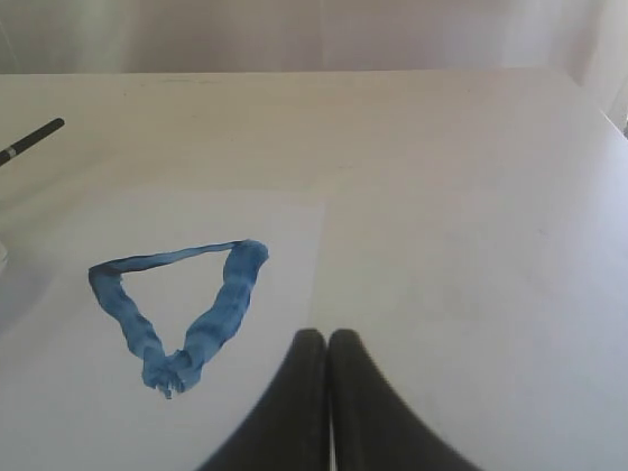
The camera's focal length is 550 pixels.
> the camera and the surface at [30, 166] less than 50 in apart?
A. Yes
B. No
A
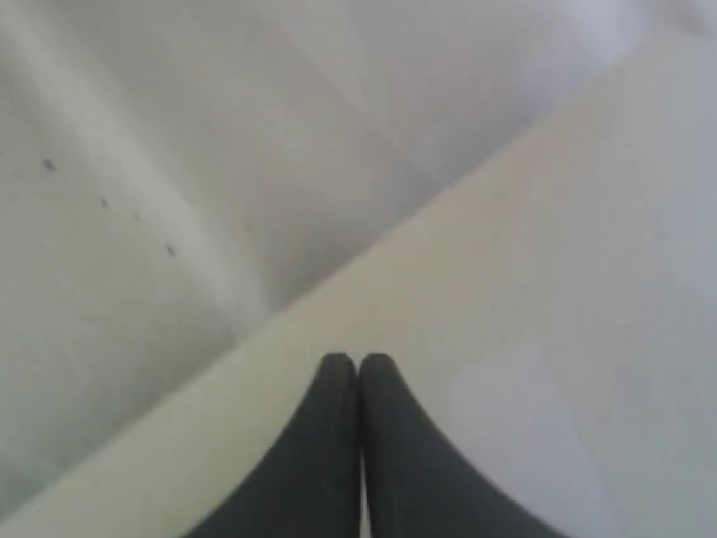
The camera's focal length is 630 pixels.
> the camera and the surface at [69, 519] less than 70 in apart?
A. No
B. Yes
B
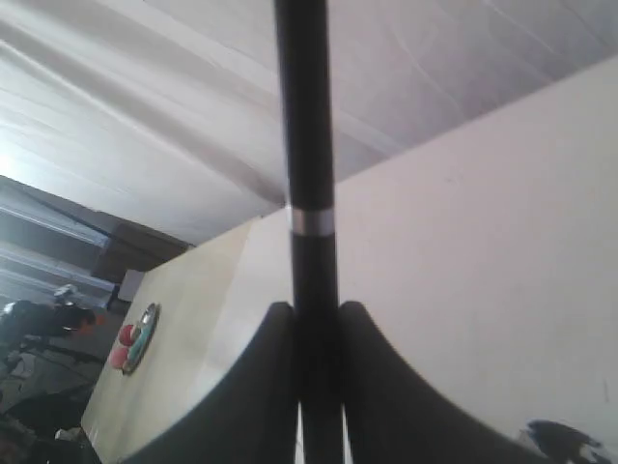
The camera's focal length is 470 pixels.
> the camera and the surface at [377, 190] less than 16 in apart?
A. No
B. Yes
A
